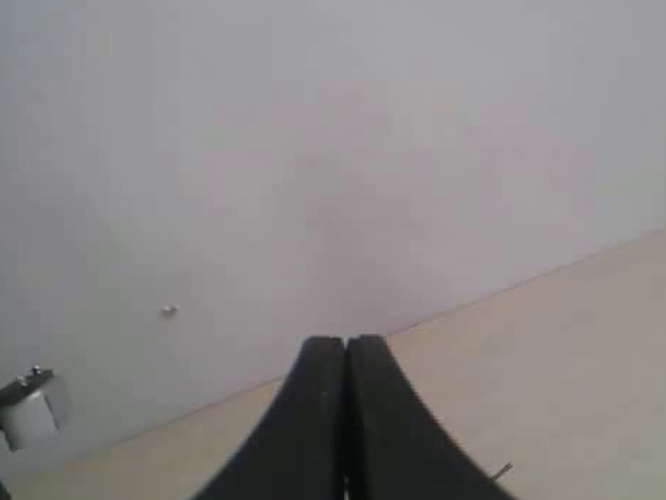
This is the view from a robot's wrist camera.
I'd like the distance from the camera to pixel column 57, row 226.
Looks like 731 millimetres.

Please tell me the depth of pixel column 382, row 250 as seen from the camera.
It's 708 millimetres away.

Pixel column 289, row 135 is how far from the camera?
About 663 millimetres.

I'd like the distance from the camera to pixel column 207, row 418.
Maybe 790 millimetres.

